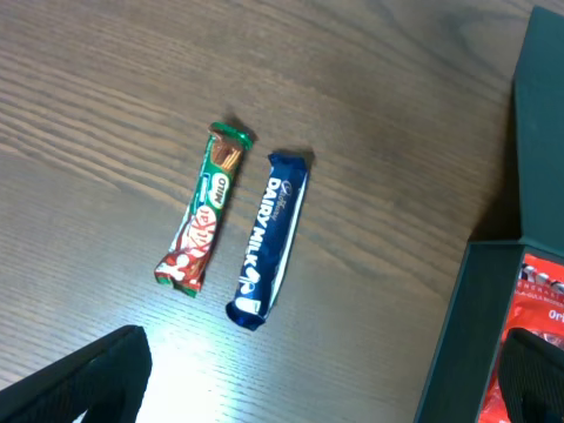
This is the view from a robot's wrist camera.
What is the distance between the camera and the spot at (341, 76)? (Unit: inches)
About 13.5 inches

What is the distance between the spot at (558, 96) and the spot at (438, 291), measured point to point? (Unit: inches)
About 8.5 inches

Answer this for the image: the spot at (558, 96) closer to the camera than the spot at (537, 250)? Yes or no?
No

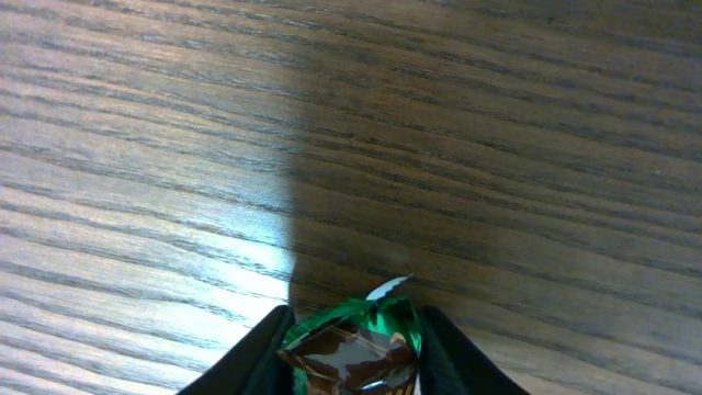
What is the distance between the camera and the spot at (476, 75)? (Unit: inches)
About 3.1 inches

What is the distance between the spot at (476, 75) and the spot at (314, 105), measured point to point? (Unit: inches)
About 1.5 inches

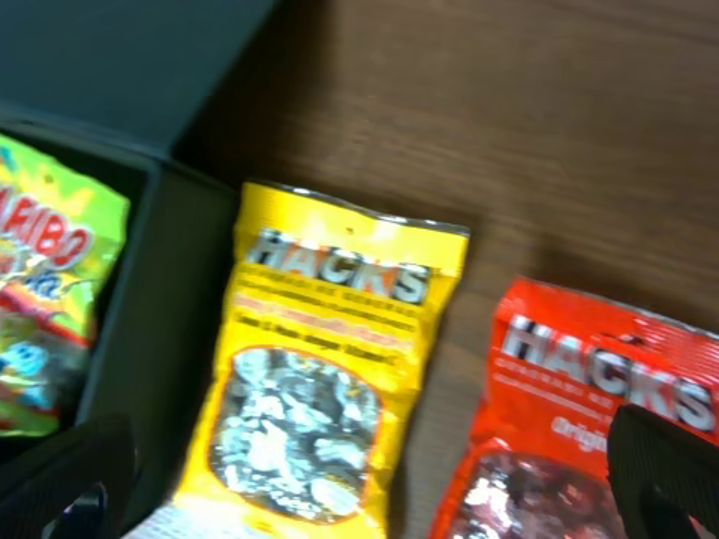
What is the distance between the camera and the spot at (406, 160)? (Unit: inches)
About 9.8 inches

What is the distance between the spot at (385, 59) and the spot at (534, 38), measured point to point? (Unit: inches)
About 2.9 inches

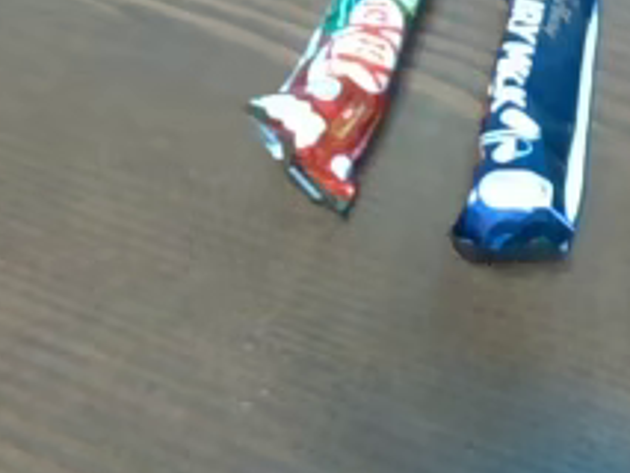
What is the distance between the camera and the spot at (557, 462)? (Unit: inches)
About 9.0 inches

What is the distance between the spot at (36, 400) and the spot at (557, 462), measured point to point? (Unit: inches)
About 5.0 inches

